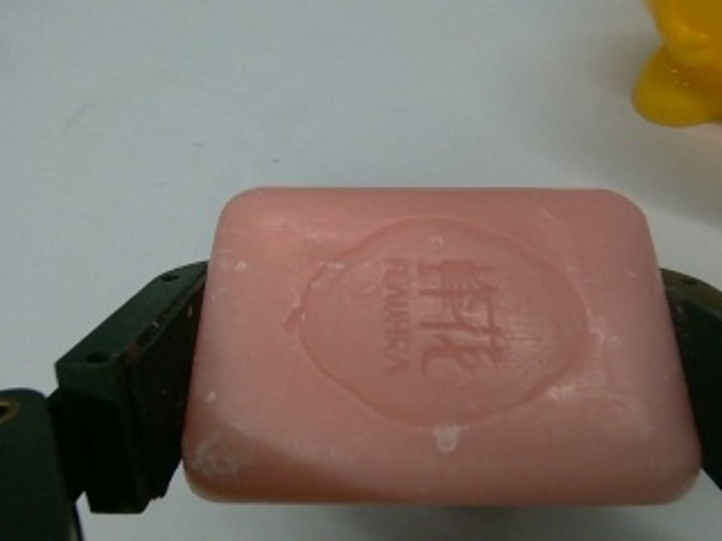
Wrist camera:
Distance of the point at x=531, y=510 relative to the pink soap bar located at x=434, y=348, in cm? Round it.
7 cm
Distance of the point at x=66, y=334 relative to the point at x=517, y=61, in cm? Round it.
20 cm
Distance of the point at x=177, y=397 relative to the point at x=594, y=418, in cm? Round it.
6 cm
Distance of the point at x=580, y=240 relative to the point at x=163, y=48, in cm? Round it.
23 cm
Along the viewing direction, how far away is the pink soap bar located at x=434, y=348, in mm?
74 mm
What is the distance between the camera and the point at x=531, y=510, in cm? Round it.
12 cm
